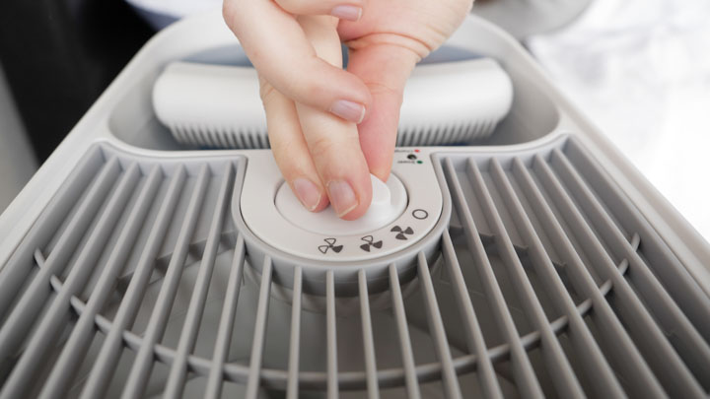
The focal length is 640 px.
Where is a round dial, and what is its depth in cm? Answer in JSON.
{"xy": [337, 226], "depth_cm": 24.1}
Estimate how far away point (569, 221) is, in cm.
25.0
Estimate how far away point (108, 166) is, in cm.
27.2
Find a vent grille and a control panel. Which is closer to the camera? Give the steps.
Vent grille: pixel (403, 135), depth ≈ 32.8 cm
Control panel: pixel (332, 232), depth ≈ 23.8 cm
Comparison: 23.8 < 32.8
Answer: control panel
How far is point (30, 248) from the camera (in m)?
0.228
